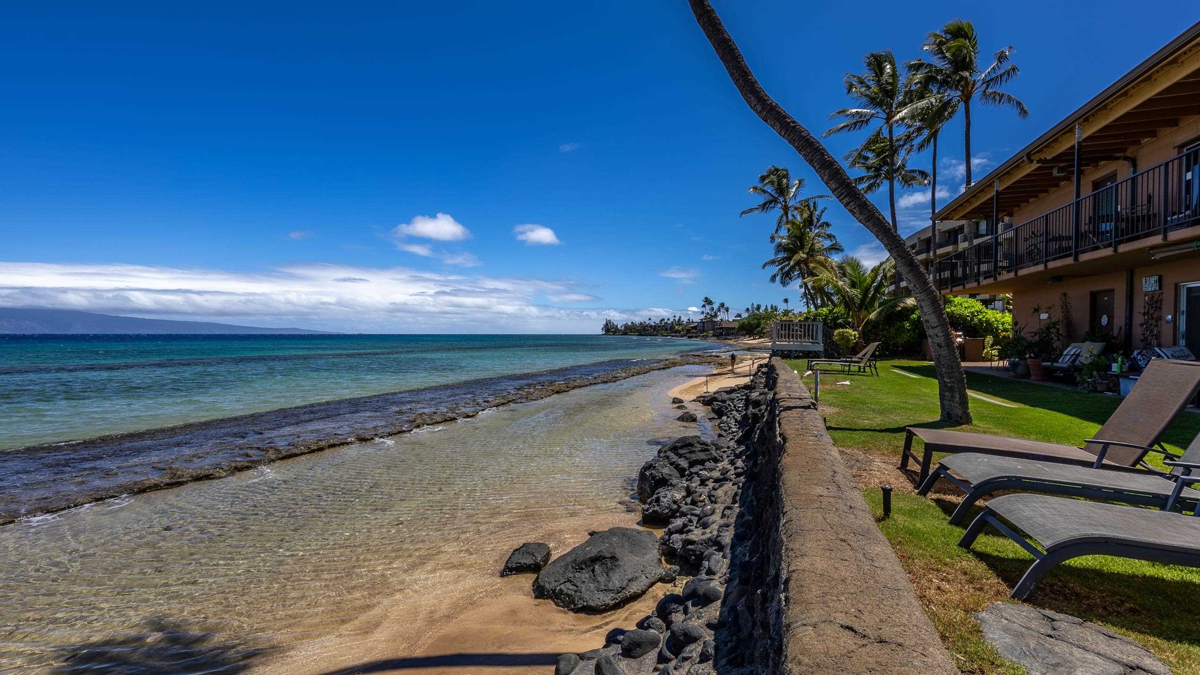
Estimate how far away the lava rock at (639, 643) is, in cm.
407.4
